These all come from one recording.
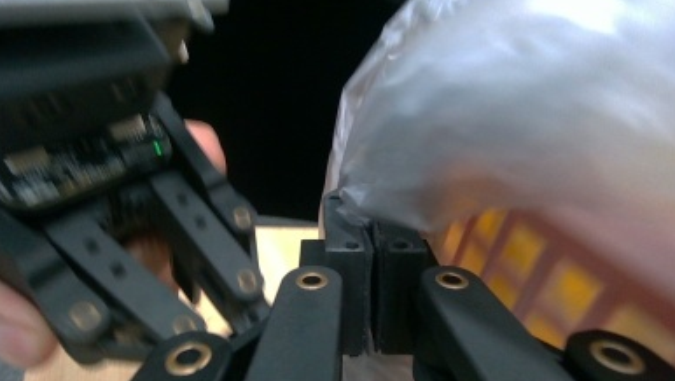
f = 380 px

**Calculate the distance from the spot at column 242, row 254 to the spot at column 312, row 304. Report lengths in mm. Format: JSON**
{"answer_mm": 69}

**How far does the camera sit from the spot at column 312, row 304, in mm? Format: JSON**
{"answer_mm": 64}

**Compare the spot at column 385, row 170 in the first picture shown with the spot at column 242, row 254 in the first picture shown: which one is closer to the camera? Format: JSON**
{"answer": "spot at column 385, row 170 in the first picture shown"}

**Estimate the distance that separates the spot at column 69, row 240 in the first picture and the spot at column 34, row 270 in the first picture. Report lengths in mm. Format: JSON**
{"answer_mm": 12}

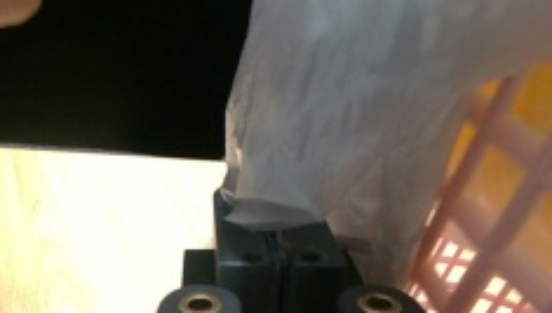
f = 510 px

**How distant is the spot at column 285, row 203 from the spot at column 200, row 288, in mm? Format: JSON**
{"answer_mm": 27}

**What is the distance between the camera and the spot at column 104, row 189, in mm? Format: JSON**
{"answer_mm": 409}

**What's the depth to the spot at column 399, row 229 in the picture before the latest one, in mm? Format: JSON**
{"answer_mm": 89}

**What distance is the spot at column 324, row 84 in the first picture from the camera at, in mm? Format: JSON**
{"answer_mm": 993}

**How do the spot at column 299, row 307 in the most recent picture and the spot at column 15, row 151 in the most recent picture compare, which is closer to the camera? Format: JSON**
{"answer": "spot at column 299, row 307 in the most recent picture"}

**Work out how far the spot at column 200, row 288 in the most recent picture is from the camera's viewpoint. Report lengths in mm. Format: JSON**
{"answer_mm": 74}

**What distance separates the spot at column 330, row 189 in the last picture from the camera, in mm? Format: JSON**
{"answer_mm": 94}

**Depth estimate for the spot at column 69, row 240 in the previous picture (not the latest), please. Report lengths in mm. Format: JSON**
{"answer_mm": 105}

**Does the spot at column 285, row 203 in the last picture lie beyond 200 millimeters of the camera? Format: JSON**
{"answer": false}

